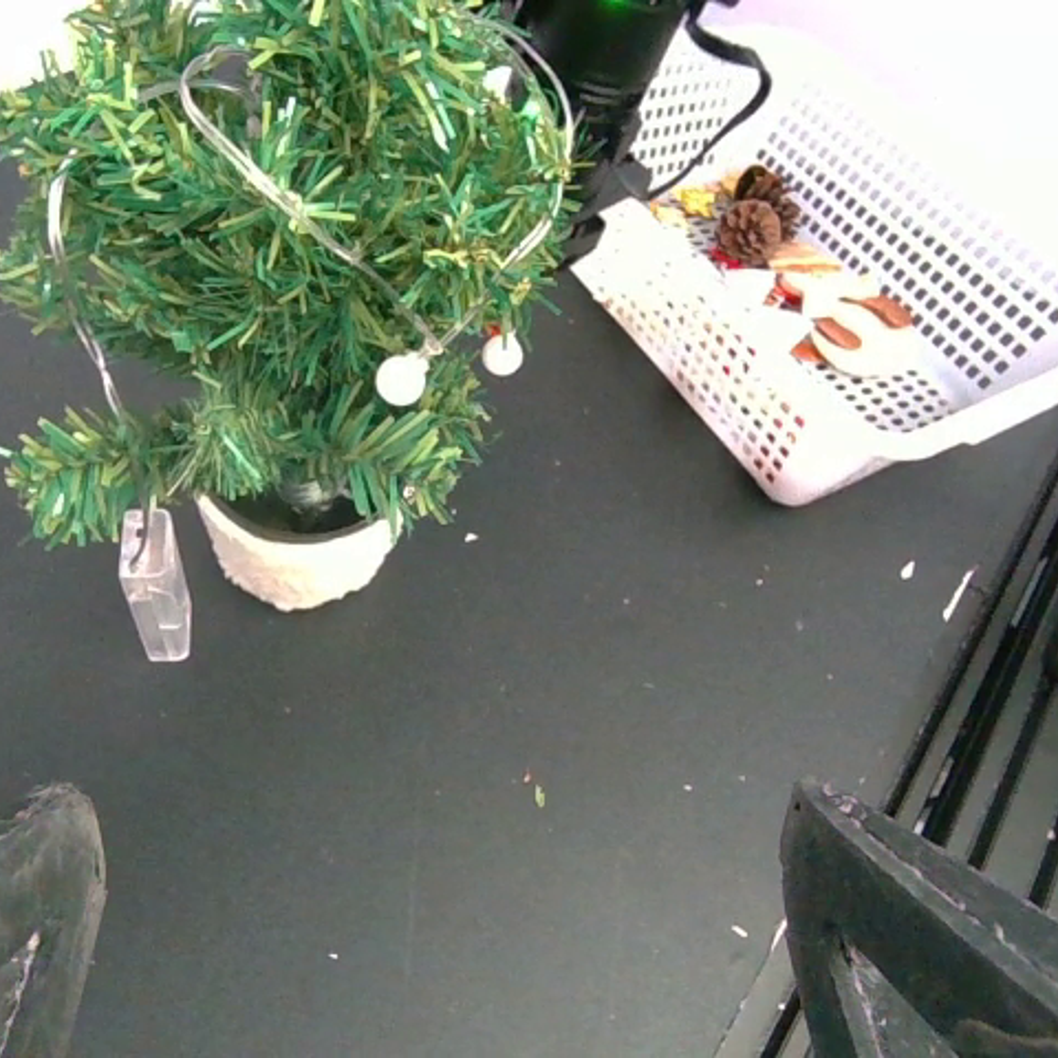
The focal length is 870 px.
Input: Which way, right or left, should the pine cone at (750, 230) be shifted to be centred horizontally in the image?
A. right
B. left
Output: B
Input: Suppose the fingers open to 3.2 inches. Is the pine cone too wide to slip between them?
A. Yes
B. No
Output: B
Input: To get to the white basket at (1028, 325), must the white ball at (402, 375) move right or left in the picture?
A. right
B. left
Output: A
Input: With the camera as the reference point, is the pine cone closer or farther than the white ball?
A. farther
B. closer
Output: A
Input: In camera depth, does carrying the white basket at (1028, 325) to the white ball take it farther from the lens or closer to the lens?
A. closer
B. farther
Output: A
